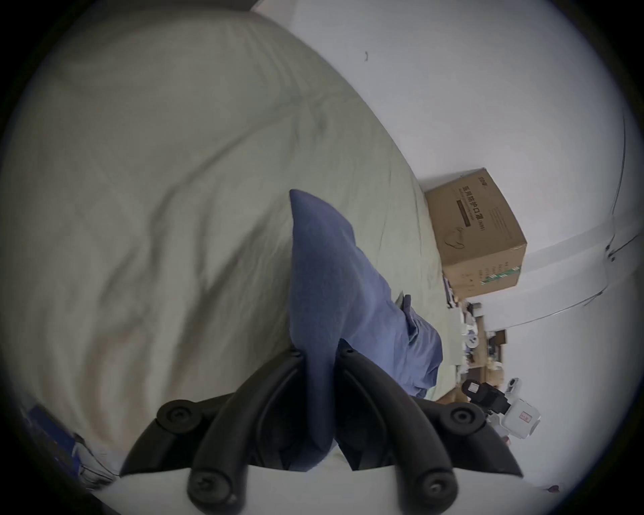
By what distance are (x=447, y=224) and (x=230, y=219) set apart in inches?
45.00

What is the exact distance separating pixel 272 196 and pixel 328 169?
12.5cm

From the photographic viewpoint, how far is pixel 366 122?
543 mm

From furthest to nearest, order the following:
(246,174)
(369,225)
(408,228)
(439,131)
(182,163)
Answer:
1. (439,131)
2. (408,228)
3. (369,225)
4. (246,174)
5. (182,163)

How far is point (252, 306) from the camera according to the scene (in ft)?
0.438

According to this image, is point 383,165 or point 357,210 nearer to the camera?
point 357,210

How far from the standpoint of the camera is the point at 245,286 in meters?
0.133

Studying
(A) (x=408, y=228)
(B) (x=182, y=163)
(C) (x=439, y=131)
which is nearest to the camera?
(B) (x=182, y=163)

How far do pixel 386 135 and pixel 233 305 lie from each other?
0.953 meters

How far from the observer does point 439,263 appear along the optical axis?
2.699ft

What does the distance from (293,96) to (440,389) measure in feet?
3.005

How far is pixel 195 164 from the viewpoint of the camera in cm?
11.8

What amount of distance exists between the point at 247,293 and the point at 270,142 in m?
0.165

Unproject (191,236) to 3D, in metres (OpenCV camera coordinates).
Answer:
(-0.089, -0.015, 0.110)

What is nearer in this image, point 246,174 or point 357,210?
point 246,174

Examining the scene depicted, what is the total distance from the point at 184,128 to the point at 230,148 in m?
0.050

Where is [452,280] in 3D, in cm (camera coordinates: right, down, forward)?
(74.9, 12.9, 93.2)

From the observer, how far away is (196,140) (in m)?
0.119

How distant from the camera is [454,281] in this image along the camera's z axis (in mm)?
937

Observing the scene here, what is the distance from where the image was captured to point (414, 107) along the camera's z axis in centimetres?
70.4

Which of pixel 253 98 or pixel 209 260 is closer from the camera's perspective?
pixel 209 260

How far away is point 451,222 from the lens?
3.034ft

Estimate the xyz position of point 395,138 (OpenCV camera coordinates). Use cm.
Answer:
(41.5, -68.2, 89.2)
